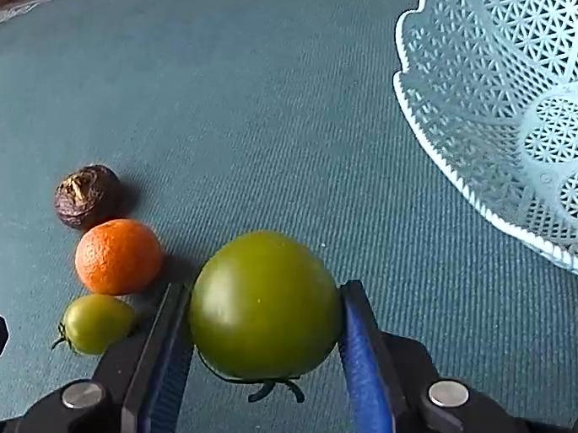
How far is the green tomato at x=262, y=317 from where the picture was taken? 3.9 in
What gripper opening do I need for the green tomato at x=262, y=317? 1.3 in
